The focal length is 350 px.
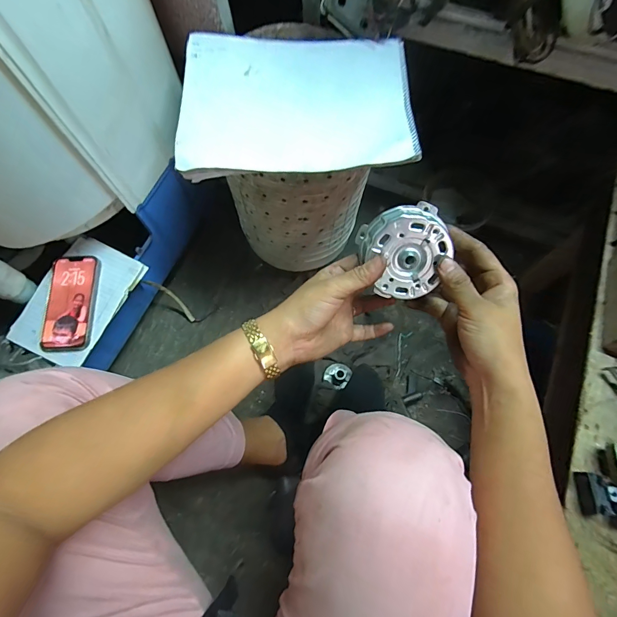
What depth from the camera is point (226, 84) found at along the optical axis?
48.8 centimetres

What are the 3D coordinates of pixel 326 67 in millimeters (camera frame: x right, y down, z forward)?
(26, -348, 510)

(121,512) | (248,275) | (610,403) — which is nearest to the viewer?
(121,512)

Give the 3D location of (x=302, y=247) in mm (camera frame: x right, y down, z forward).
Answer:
(-12, -117, 682)

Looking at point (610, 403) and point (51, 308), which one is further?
point (51, 308)

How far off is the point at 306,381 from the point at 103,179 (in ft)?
1.593

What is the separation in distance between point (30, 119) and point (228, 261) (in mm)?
459

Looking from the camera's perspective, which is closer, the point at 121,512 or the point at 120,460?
the point at 120,460

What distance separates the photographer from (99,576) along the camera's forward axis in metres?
0.312

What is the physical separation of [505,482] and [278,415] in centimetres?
46.5

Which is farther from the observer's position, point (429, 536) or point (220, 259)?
point (220, 259)

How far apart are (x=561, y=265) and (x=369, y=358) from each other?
410mm

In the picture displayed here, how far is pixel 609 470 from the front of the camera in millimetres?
352

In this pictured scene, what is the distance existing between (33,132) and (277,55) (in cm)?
33.5

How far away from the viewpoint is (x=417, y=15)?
19.86 inches

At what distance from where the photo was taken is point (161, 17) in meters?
0.532

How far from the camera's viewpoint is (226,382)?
288mm

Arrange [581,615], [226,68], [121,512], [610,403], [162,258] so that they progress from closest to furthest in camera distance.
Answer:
1. [581,615]
2. [121,512]
3. [610,403]
4. [226,68]
5. [162,258]

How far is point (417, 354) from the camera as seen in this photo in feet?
2.474

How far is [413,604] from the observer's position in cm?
20.5

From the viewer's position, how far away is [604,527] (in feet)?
1.150

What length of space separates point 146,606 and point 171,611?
2.9cm

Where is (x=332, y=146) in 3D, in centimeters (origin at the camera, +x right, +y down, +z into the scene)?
(3.3, -21.6, 47.4)
